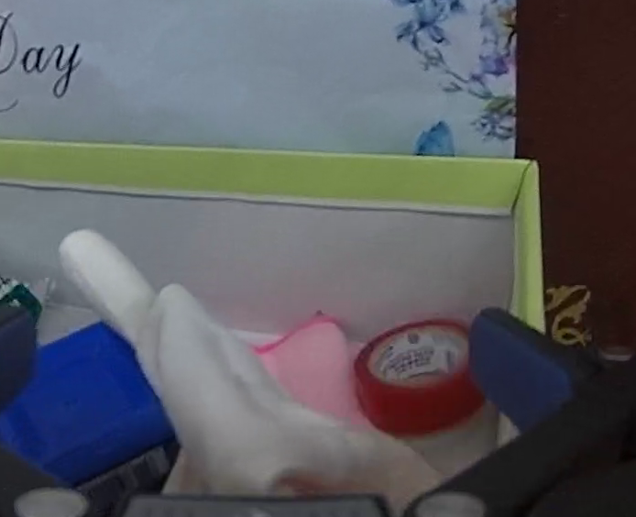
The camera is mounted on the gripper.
Q1. How far do you reckon pixel (x=202, y=120) is from pixel (x=413, y=350)?
A. 18.0 centimetres B. 11.5 centimetres
A1. B.

Q2. How far do you reckon pixel (x=49, y=435) is from pixel (x=627, y=395)?
A. 15.2 centimetres B. 5.2 centimetres C. 8.9 centimetres
A2. A.

Q3. How far do you reckon pixel (x=316, y=309) is from pixel (x=540, y=0)?
A. 14.4 centimetres B. 8.6 centimetres C. 3.0 centimetres D. 5.1 centimetres
A3. A.

Q4. Pixel (x=316, y=309) farther than pixel (x=49, y=435) by?
A. 9.4 centimetres B. 5.4 centimetres C. 3.1 centimetres D. 1.8 centimetres
A4. A.

Q5. What is the depth value of pixel (x=202, y=120)?
A. 24.0 centimetres B. 45.9 centimetres
A5. A.

Q6. Depth comparison between pixel (x=540, y=0) and pixel (x=88, y=215): which is farther?
A. pixel (x=540, y=0) B. pixel (x=88, y=215)
A6. B.

